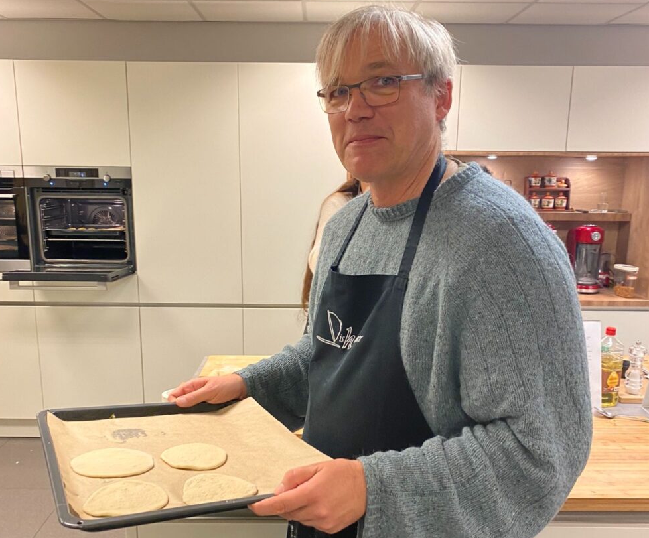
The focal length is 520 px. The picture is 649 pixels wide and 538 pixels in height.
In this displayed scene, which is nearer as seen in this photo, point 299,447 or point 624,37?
point 299,447

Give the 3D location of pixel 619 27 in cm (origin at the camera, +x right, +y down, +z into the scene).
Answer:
(184, -151, 330)

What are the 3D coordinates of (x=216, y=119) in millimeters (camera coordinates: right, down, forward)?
(-574, -798, 2793)

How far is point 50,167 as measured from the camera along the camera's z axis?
2830mm

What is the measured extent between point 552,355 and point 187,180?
249cm

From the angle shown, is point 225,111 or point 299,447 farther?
point 225,111

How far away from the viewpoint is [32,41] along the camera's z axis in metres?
3.24

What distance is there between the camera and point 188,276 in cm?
292

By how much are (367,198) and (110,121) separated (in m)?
2.26

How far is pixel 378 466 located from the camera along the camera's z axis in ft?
2.16

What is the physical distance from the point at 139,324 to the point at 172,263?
411mm

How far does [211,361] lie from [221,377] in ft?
2.75

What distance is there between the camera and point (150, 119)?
9.17ft

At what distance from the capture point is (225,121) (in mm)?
2797

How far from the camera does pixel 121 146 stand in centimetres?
282

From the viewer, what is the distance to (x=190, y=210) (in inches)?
113

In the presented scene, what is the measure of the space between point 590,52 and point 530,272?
3315 mm

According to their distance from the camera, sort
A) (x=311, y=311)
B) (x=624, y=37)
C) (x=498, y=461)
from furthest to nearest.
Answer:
(x=624, y=37) → (x=311, y=311) → (x=498, y=461)

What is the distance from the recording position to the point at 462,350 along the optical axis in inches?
26.9

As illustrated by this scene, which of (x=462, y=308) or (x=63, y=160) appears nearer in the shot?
(x=462, y=308)

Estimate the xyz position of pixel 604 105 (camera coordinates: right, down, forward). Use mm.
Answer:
(1519, -887, 2864)

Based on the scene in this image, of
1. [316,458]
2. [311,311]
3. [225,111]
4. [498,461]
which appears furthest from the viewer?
[225,111]

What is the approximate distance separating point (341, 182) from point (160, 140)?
3.27 ft
